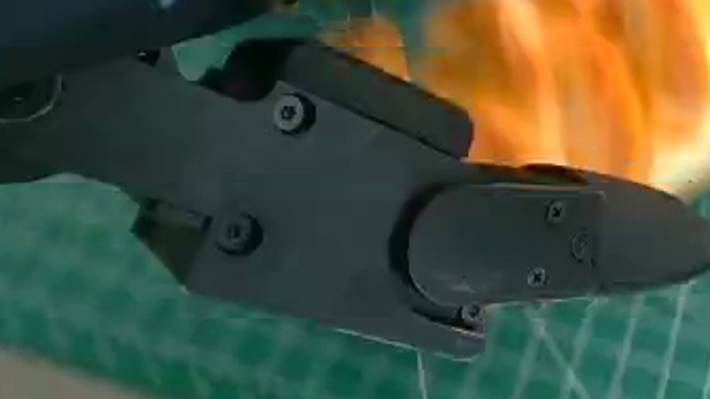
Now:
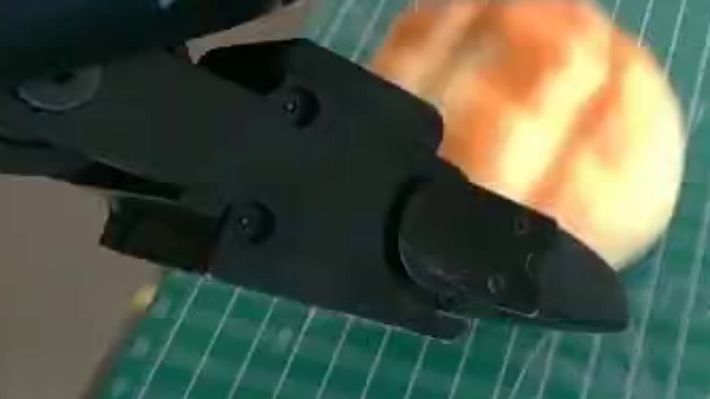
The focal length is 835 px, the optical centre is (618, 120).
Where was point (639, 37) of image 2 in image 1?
out of view
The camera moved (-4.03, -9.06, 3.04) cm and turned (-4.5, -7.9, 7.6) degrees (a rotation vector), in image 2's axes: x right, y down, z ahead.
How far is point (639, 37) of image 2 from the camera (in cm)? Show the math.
Same point in image 1: out of view, so can't triangulate
Estimated depth ≈ 23.7 cm
